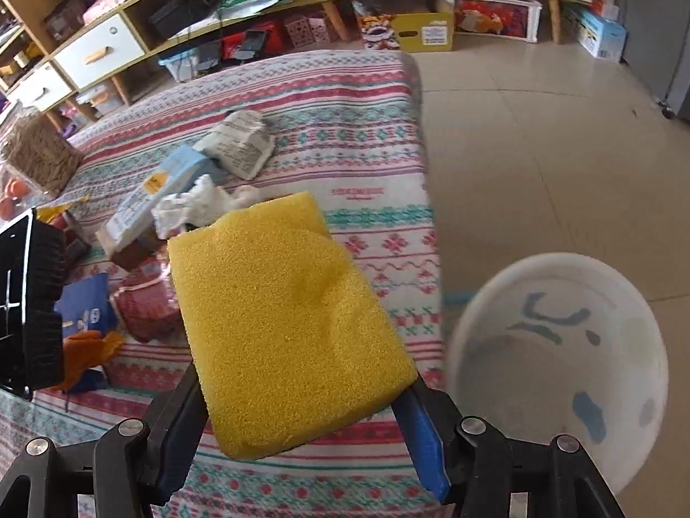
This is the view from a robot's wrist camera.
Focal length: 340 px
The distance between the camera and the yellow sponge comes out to 9 cm.
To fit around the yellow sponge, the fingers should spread 6 cm.
